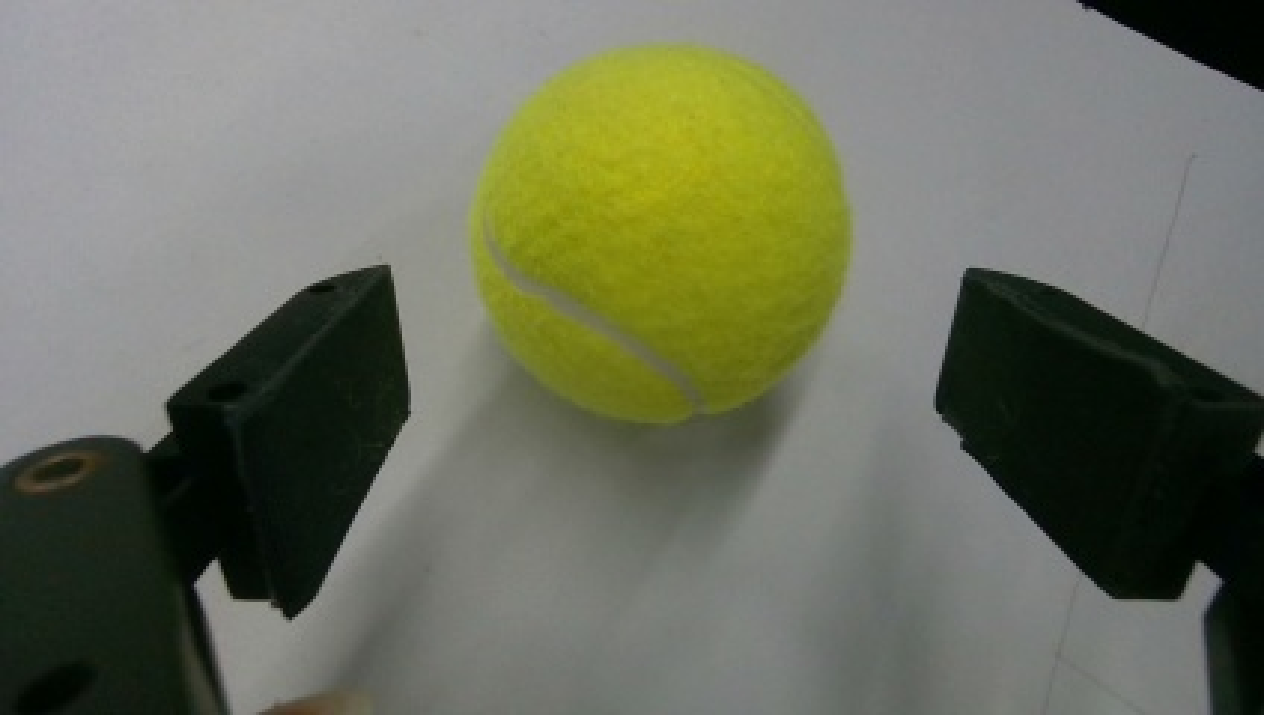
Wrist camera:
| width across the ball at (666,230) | 6 centimetres |
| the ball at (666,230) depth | 9 centimetres |
